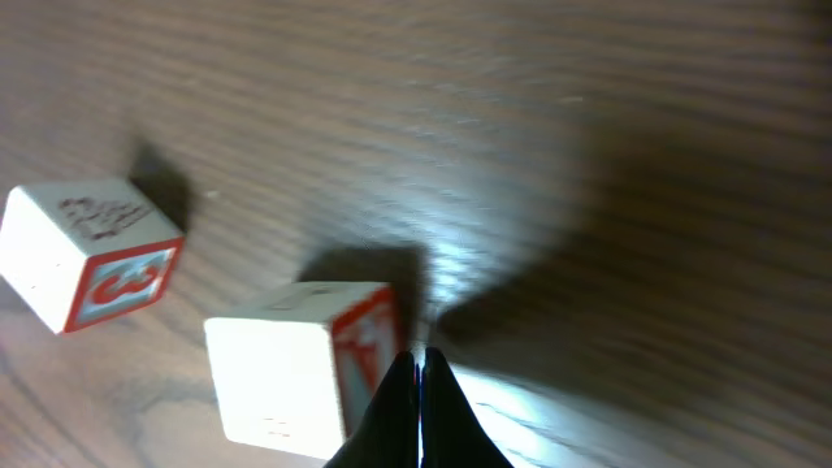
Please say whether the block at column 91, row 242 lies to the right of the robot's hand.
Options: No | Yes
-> No
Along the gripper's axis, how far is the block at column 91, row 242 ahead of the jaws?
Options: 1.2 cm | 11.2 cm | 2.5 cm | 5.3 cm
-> 2.5 cm
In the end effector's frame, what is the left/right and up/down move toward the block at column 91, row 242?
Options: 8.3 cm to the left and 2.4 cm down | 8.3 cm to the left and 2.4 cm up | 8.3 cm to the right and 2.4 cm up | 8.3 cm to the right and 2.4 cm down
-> 8.3 cm to the left and 2.4 cm up
